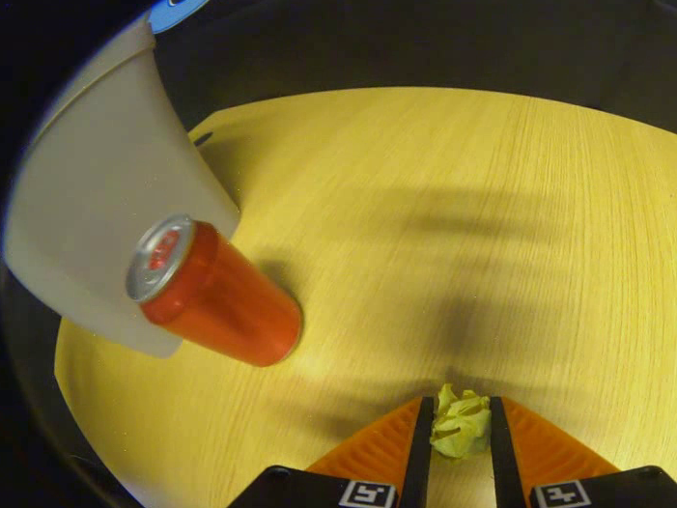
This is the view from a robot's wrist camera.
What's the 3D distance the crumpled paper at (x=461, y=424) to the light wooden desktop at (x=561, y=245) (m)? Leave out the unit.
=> 0.149
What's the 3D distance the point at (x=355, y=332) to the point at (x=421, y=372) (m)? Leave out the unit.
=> 0.051
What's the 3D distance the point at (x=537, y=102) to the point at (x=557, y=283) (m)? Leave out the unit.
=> 0.268
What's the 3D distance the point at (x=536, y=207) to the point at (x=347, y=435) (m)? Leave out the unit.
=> 0.222
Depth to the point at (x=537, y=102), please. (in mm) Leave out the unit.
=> 267
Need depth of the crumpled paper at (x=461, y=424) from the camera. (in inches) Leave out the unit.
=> 4.3
